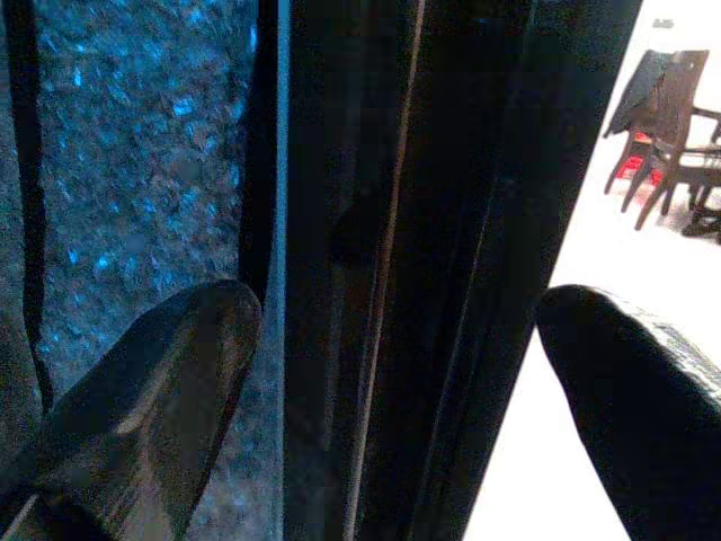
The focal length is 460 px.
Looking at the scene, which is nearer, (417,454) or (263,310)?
(263,310)

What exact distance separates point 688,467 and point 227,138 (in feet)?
0.35

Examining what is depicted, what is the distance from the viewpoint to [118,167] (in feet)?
0.38

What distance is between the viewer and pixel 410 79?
9.8 cm

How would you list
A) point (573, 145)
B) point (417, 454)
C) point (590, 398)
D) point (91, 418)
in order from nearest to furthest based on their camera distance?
point (91, 418) → point (590, 398) → point (573, 145) → point (417, 454)

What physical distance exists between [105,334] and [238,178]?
70 millimetres

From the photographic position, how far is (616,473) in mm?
74

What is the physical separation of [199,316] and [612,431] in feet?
0.23

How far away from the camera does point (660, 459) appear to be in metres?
0.07

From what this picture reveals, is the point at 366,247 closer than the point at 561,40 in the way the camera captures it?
No

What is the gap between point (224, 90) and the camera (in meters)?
0.10

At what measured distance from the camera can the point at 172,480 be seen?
63 mm

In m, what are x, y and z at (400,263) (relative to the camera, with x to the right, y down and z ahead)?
(0.010, -0.001, 0.119)

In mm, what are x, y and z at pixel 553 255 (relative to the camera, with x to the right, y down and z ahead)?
(48, -3, 113)

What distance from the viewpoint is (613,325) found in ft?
0.26

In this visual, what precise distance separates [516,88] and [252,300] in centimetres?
7.3

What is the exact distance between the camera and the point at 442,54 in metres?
0.10

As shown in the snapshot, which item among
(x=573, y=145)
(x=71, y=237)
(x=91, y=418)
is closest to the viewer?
(x=91, y=418)

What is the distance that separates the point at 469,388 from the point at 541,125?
8.3 cm

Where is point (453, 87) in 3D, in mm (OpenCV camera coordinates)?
(20, -40, 101)

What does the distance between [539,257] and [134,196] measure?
105mm

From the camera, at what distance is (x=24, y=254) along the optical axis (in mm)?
127

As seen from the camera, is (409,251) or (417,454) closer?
(409,251)
